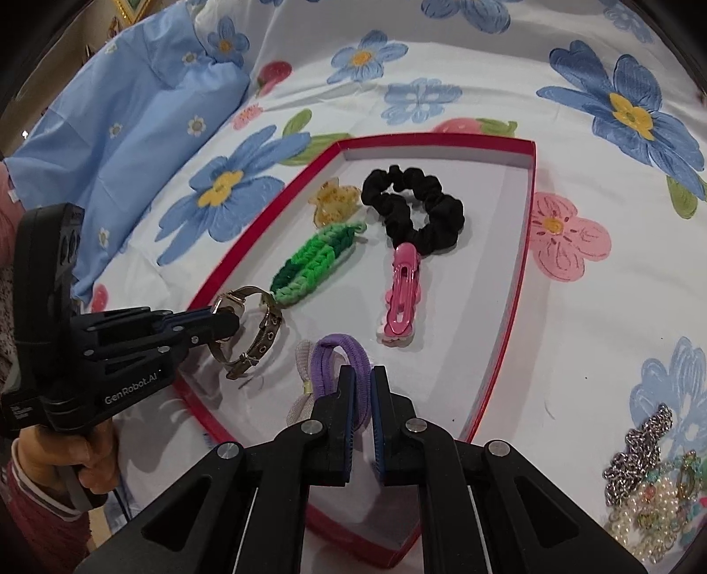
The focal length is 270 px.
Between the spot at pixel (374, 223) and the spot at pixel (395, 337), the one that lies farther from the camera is the spot at pixel (374, 223).
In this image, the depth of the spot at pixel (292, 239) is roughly 23 cm.
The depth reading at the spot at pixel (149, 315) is 15 cm.
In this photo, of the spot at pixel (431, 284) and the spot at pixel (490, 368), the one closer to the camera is the spot at pixel (490, 368).
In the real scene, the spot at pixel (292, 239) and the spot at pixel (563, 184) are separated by 24 cm, point to point.
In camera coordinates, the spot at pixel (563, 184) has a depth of 16 cm.
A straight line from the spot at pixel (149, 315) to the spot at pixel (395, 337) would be 17 cm long.
